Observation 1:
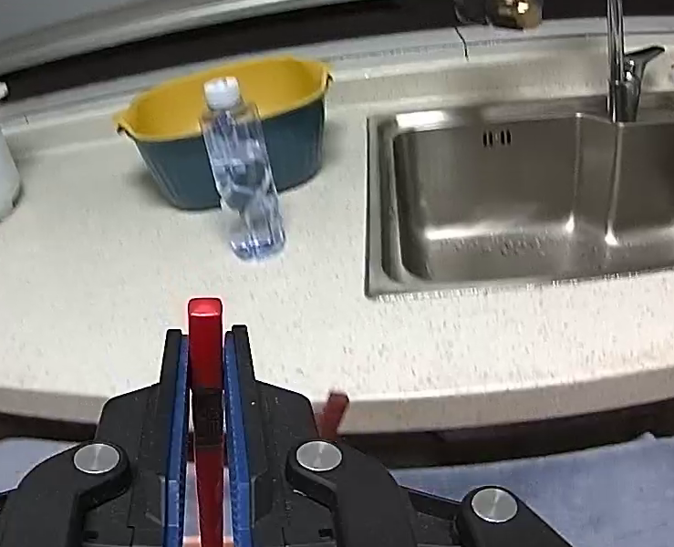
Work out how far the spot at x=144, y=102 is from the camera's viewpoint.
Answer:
707 millimetres
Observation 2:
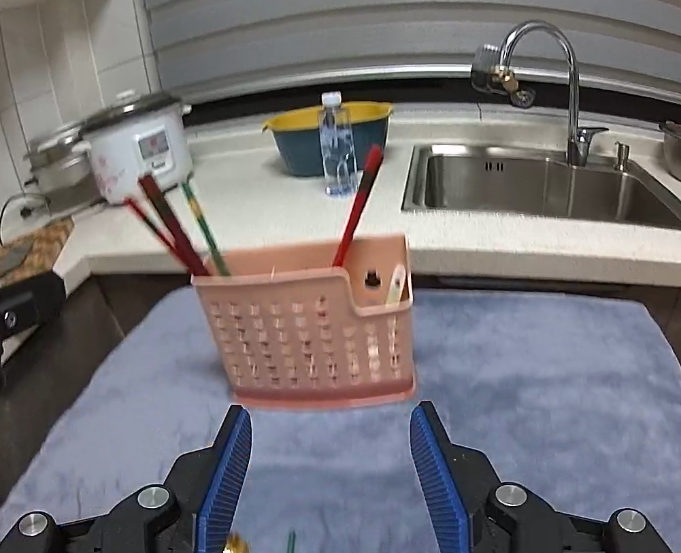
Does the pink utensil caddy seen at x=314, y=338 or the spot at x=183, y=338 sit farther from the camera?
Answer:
The spot at x=183, y=338
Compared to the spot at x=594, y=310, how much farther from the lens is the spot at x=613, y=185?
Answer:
374 millimetres
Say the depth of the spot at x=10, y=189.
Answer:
987 millimetres
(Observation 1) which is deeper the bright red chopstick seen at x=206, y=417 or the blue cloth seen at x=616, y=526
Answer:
The blue cloth
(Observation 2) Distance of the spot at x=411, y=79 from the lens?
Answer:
1035 millimetres
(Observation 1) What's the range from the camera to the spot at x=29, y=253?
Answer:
640 millimetres
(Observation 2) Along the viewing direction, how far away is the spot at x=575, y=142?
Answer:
829 millimetres
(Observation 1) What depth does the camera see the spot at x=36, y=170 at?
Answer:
864 millimetres
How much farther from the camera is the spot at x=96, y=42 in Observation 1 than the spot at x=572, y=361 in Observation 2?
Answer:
466 millimetres
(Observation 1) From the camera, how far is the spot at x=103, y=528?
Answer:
68 millimetres
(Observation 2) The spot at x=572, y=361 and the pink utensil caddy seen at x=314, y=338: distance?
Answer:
271 millimetres
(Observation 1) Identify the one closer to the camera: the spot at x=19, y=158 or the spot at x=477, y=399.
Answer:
The spot at x=477, y=399
